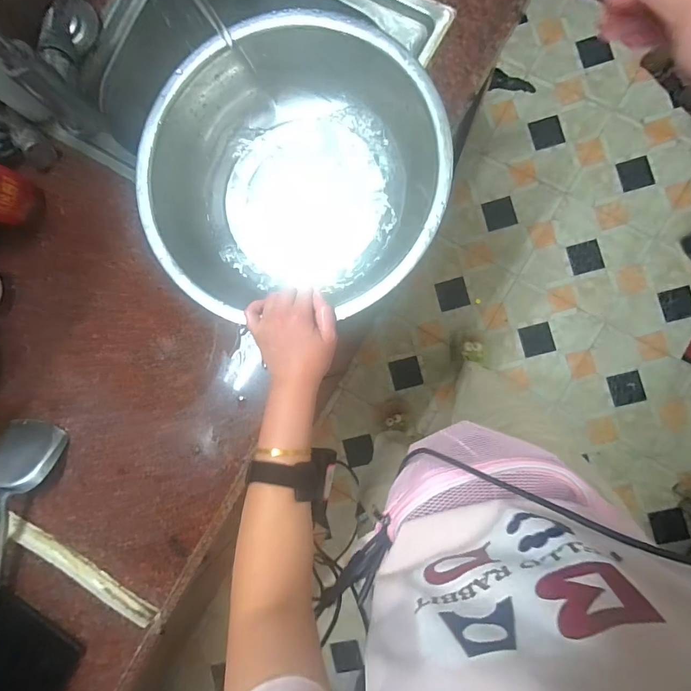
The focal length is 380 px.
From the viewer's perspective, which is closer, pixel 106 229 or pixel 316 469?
pixel 316 469

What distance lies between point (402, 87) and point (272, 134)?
0.183 metres

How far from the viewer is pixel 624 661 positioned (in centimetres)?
16.8

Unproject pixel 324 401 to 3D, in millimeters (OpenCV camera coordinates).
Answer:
(-71, 192, 1308)

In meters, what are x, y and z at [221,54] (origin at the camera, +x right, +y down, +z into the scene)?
(-0.144, -0.337, 0.442)

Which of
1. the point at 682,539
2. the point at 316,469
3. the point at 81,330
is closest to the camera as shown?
the point at 316,469

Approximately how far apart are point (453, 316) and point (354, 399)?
41.9 cm

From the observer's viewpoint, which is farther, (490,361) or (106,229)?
(490,361)

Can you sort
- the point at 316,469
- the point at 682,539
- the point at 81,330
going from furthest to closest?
the point at 682,539
the point at 81,330
the point at 316,469

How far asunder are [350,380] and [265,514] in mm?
947

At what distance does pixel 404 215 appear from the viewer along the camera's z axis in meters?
0.471

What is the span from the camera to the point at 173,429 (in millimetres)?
514

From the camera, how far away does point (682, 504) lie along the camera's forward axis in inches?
46.13

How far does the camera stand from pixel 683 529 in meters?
1.170

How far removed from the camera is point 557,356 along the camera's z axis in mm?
1225

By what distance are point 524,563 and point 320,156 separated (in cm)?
48.9

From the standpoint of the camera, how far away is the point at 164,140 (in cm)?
44.9

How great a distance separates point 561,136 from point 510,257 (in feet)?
1.423

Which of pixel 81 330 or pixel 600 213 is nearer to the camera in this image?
pixel 81 330

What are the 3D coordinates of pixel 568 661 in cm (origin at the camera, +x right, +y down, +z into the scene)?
(10.3, 14.6, 17.9)

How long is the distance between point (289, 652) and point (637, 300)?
4.519 feet

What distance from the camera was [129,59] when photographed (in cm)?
56.8

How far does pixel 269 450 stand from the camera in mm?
371
